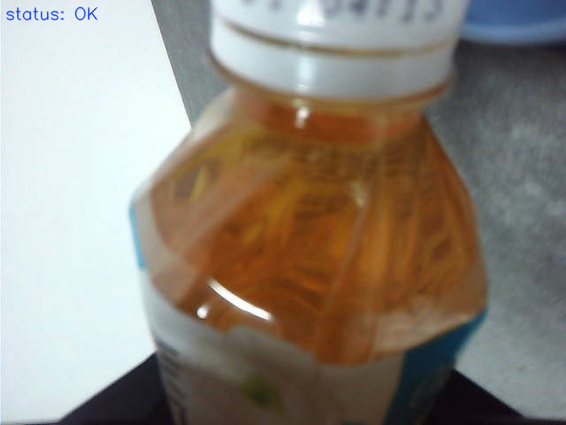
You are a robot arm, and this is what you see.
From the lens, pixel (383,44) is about 29.5 centimeters away.
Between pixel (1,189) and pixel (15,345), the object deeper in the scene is pixel (15,345).
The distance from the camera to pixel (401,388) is 8.0 centimeters.
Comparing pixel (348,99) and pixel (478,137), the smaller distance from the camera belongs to pixel (478,137).
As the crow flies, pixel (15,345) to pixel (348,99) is 59.8 centimeters.
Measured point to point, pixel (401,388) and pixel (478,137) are 17.5 centimeters apart.
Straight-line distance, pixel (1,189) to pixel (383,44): 47.0 centimeters.
